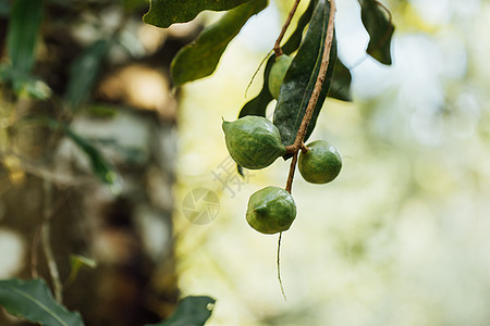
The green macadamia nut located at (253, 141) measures three centimetres across.
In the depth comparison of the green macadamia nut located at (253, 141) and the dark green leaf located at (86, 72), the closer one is the green macadamia nut.
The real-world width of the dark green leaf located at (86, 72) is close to three centimetres.
